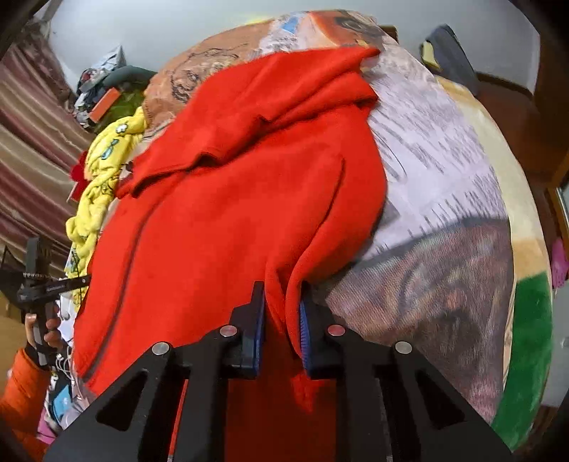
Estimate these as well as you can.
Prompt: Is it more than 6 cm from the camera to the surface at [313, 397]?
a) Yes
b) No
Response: a) Yes

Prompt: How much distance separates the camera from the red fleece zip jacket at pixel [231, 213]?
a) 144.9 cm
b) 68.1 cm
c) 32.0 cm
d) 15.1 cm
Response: d) 15.1 cm

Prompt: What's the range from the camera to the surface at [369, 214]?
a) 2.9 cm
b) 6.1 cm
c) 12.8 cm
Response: c) 12.8 cm

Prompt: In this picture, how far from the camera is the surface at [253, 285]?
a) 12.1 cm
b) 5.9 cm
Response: a) 12.1 cm

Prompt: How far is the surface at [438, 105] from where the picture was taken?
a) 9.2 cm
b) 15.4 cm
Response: b) 15.4 cm

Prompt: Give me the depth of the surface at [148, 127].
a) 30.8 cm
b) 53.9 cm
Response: b) 53.9 cm

